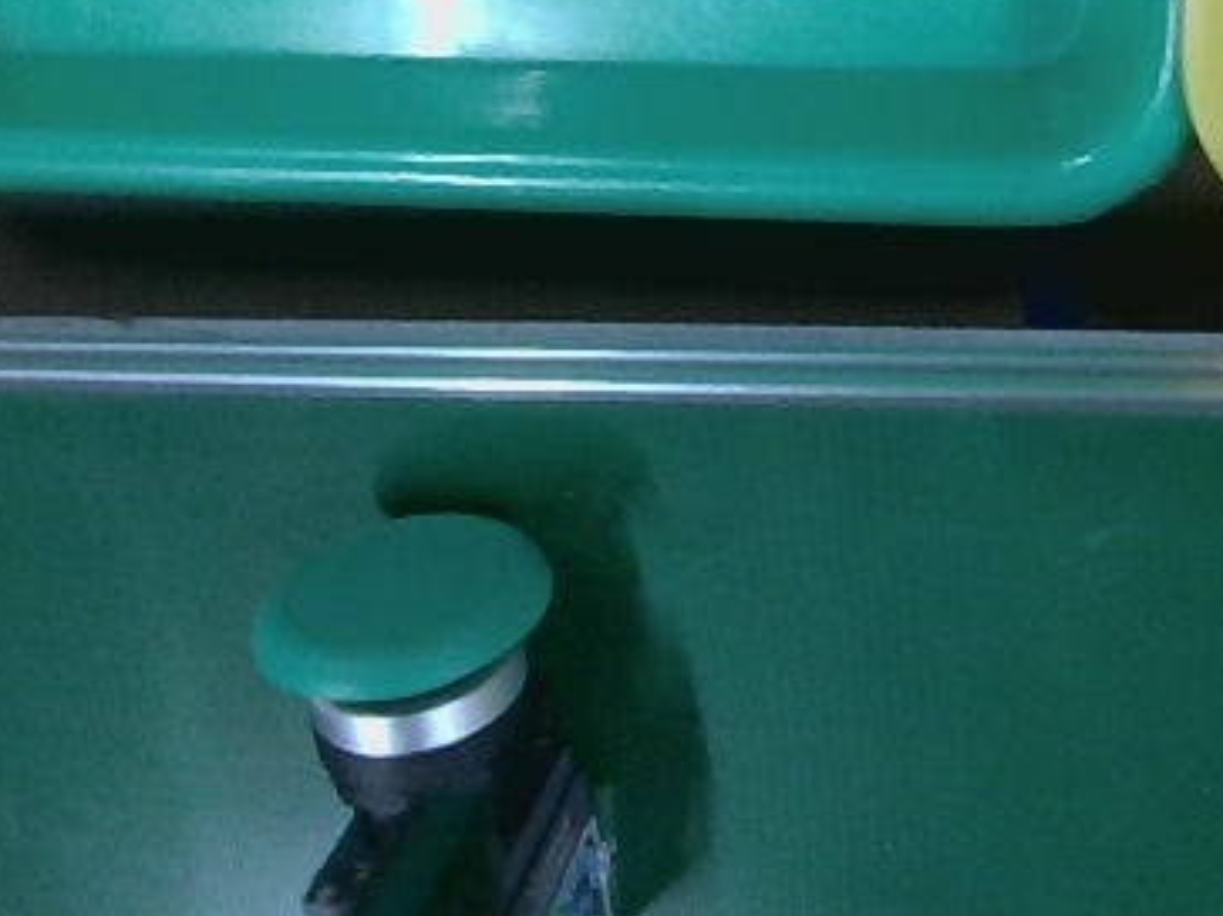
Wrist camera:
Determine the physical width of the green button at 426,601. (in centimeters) roughly 3.9 centimeters
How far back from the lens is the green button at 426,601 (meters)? Approximately 0.218 meters.
